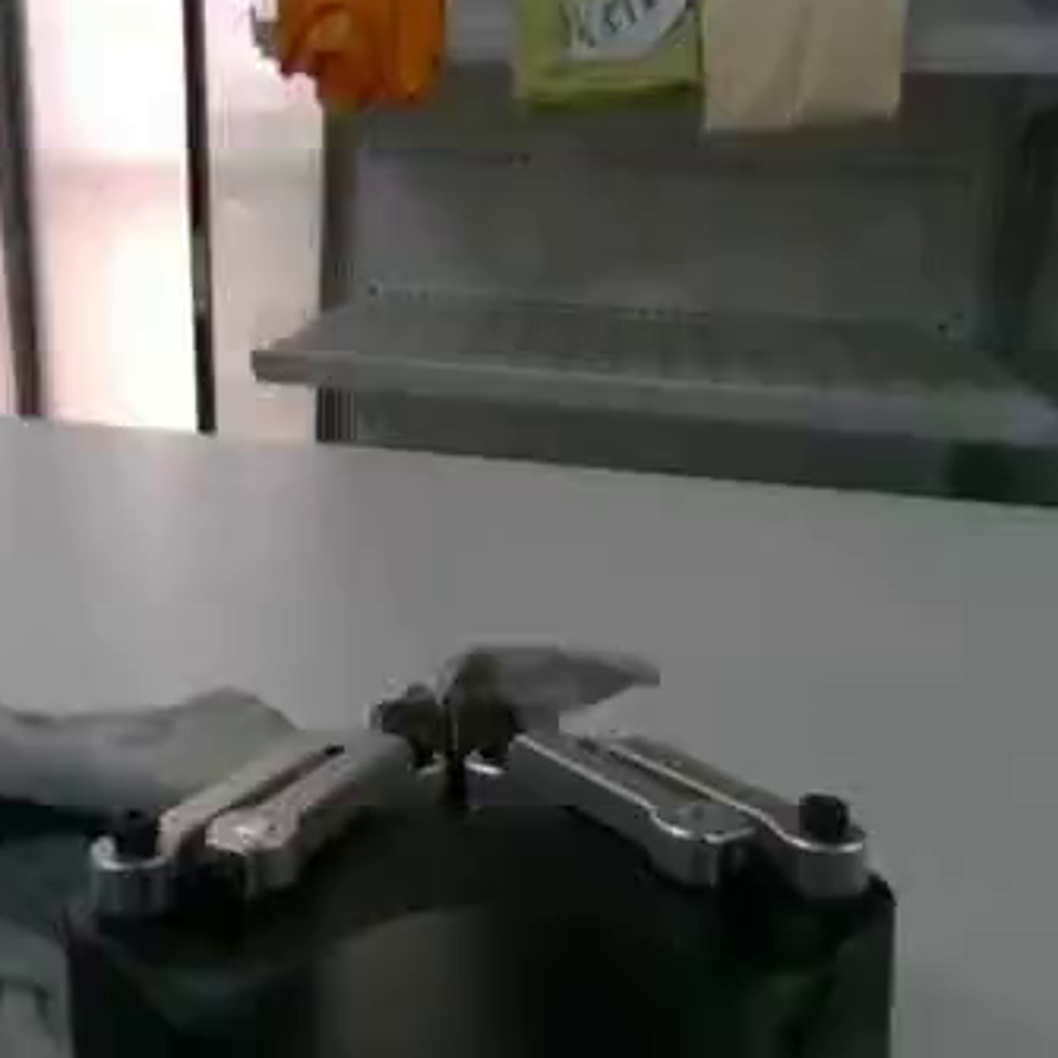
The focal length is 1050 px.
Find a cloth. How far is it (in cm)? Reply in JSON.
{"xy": [803, 17], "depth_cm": 101.1}
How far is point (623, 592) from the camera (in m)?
0.482
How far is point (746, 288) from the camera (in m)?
1.449
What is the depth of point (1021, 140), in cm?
130.5
